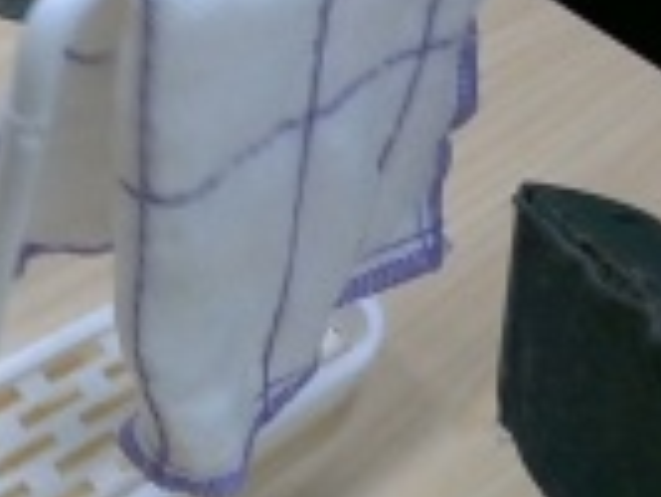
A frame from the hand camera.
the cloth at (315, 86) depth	205 millimetres
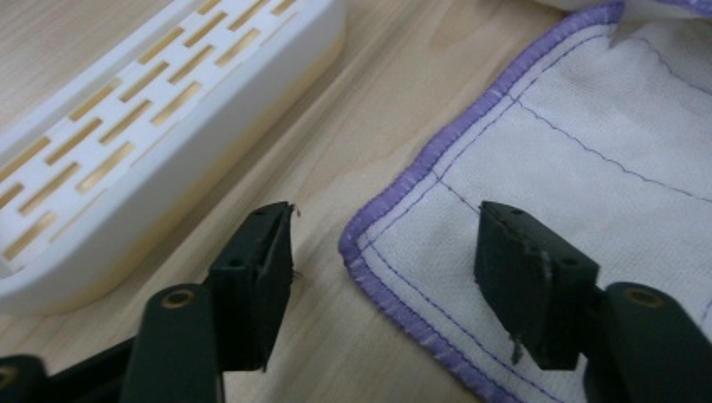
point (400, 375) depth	101 millimetres
